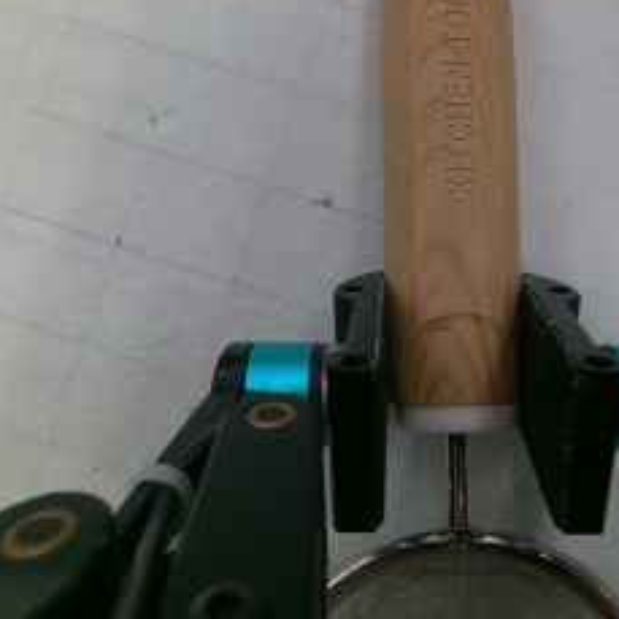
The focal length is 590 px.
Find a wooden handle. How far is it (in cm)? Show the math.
Position in the image: (447, 31)
Endpoints: (385, 201), (517, 201)
Span in pixels = 517 - 385 = 132 px
Actual span ≈ 2.0 cm
Distance = focal length * actual span / span in pixels = 590 * 2.0 / 132 = 8.9 cm
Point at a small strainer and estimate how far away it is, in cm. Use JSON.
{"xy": [455, 571], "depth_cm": 9.3}
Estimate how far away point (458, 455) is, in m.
0.090
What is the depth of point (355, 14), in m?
0.117
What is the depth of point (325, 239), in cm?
11.4
